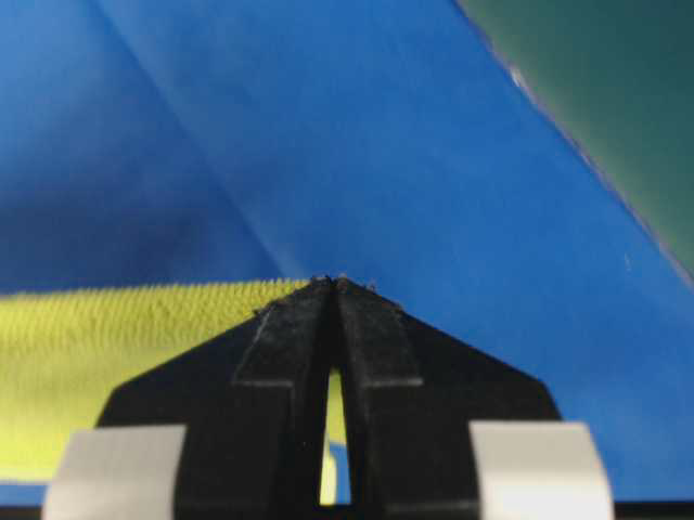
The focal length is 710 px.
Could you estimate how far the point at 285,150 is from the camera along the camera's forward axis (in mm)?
356

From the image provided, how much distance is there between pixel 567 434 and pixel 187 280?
278mm

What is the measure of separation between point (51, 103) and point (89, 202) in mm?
60

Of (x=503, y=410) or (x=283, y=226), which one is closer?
(x=503, y=410)

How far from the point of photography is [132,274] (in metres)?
0.334

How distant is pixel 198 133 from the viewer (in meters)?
0.359

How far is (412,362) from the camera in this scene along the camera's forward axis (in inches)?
3.57

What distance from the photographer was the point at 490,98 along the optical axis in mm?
372

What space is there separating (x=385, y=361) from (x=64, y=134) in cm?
31.3

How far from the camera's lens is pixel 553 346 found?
1.077 ft

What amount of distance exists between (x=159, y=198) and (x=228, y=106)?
60 millimetres

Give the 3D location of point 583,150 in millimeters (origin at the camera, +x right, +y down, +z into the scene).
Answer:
(126, -63, 368)

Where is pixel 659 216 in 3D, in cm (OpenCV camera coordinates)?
(16.1, -2.7, 35.7)

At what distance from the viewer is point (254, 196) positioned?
348 millimetres

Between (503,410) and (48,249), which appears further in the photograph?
(48,249)

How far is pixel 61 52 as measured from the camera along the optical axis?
370 mm
